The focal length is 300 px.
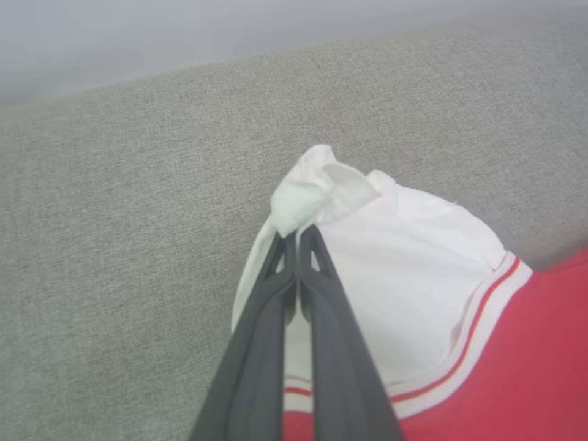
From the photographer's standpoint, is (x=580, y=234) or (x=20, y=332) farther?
(x=580, y=234)

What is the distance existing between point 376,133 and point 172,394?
0.671 ft

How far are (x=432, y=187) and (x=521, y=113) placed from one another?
0.117 metres

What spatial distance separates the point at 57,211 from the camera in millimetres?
188

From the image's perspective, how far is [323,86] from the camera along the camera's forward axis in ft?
0.768

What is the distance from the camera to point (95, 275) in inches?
6.87

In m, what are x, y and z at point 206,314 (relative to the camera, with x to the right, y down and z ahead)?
(-0.048, 0.052, 0.169)

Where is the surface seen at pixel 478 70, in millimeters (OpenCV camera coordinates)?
(161, -132, 247)

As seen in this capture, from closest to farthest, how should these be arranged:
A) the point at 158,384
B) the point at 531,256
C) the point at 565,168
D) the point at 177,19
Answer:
1. the point at 158,384
2. the point at 531,256
3. the point at 565,168
4. the point at 177,19

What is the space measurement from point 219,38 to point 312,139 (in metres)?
0.283

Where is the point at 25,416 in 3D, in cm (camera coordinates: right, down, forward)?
(-13.5, 9.9, 15.1)

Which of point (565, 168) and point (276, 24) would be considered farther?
point (276, 24)

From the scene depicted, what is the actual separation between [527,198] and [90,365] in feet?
0.950

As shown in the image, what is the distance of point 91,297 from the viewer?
170mm

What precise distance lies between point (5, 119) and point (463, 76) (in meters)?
0.360

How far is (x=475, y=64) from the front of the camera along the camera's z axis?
251 millimetres

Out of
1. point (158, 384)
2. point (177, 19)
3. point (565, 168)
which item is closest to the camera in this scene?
point (158, 384)

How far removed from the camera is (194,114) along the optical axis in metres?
0.219

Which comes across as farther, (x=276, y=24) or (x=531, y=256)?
(x=276, y=24)

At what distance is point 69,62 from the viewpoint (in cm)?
37.8

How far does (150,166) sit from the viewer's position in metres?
0.201

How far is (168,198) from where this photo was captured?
19.2 cm

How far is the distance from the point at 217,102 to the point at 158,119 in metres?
0.044
